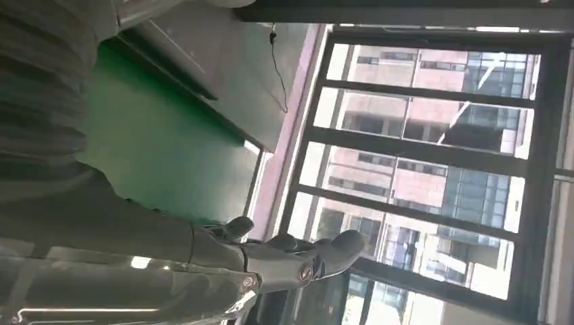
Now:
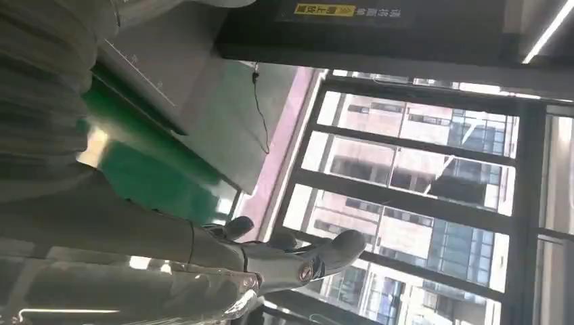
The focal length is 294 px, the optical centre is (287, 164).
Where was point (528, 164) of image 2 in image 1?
[547, 107]
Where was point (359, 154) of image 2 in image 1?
[370, 107]
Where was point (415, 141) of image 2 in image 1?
[428, 89]
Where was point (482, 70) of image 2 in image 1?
[503, 13]
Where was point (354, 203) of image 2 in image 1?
[367, 157]
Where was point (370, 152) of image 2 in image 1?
[381, 105]
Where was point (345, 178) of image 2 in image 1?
[357, 133]
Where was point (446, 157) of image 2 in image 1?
[461, 104]
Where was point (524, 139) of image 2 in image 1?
[544, 80]
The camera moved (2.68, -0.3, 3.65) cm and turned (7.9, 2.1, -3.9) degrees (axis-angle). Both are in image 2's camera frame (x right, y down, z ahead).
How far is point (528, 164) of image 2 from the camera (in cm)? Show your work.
Match in image 1: (547, 107)
Lens distortion: small
Corrected for the turn = (547, 107) rotated by (-7.9, -2.1, 3.9) degrees = (527, 166)
Parallax in y = 166 - 164 = 2 px, too small to triangulate
Depth ≈ 272.9 cm
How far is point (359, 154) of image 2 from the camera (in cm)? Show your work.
Match in image 1: (370, 107)
Lens distortion: small
Corrected for the turn = (370, 107) rotated by (-7.9, -2.1, 3.9) degrees = (360, 154)
Parallax in x = 360 - 359 = 1 px, too small to triangulate
Depth ≈ 333.5 cm
